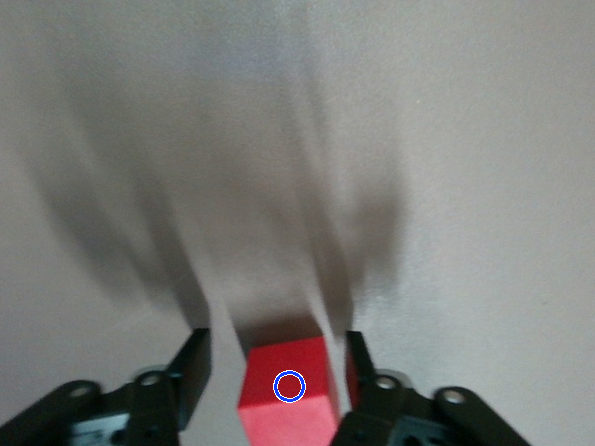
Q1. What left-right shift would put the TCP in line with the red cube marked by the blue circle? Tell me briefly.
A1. Just about 0.6 cm right.

